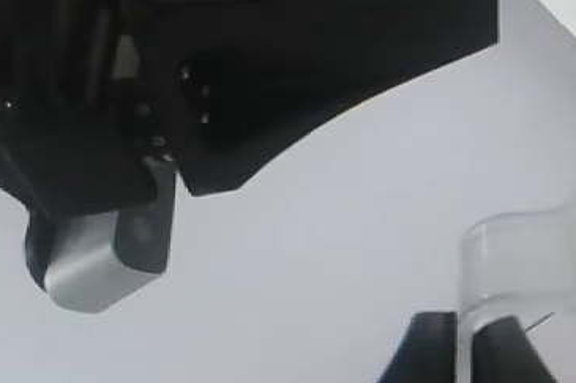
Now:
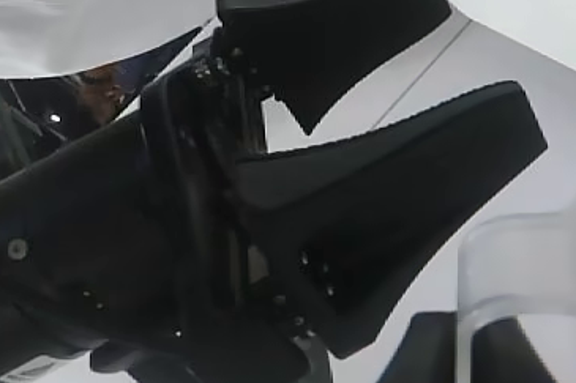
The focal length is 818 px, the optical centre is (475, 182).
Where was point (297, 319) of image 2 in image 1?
[157, 138]
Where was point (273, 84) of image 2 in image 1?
out of view
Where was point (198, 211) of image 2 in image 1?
out of view
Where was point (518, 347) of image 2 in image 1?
on the gripper
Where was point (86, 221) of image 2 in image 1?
out of view
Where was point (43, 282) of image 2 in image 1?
out of view
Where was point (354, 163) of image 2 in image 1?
out of view
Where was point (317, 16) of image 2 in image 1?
out of view
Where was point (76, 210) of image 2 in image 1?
out of view
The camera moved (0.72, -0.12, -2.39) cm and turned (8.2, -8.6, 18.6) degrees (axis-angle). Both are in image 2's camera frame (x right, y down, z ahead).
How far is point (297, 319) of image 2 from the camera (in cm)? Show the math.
In image 1: (157, 138)
Lens distortion: small
Corrected for the turn = (157, 138) rotated by (-8.2, 8.6, -18.6) degrees = (308, 334)
Shift in y = 334 - 319 = 15 px
Pixels from centre = 334 - 182 = 152 px
Depth = (focal length · move down - pixels from centre · move ahead) / shift = (818 · (-0.12) - 152 · (-2.39)) / 15 = (-98.16 - (-363.28)) / 15 = 265.12 / 15 = 17.7 cm
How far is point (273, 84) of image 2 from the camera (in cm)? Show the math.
In image 1: out of view, so can't triangulate
Depth ≈ 26.2 cm
